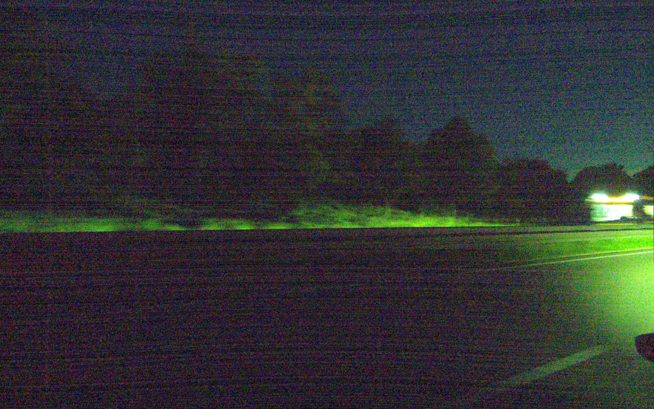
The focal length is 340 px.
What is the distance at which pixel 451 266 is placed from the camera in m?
8.36

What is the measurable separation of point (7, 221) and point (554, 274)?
25530mm

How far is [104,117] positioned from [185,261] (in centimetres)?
3470

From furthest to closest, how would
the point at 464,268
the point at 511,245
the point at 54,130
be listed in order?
the point at 54,130
the point at 511,245
the point at 464,268

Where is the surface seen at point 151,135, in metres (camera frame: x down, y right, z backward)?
(-6.70, -17.32, -32.65)

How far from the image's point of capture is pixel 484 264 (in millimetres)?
8917

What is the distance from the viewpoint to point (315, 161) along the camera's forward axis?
30703mm

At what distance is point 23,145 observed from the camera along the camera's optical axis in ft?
105

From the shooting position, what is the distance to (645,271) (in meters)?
8.45

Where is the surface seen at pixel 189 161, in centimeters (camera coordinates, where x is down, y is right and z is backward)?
(-426, -1361, -3260)

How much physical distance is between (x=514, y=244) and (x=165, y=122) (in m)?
33.3

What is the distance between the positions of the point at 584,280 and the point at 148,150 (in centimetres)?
4449

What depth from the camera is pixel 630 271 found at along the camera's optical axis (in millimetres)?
8354

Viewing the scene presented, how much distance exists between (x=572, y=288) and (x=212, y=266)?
726 cm

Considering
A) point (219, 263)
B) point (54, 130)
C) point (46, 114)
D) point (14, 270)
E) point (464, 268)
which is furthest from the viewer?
point (46, 114)

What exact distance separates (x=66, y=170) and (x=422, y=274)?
31924 millimetres

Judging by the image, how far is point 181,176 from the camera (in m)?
33.9

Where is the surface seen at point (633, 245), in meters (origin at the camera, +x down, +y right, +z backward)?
(1.49, 12.33, -13.62)

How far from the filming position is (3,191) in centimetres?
2461

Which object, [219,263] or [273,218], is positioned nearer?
[219,263]

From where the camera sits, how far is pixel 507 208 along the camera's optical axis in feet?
223

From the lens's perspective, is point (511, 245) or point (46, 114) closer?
point (511, 245)

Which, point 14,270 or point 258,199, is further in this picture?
point 258,199
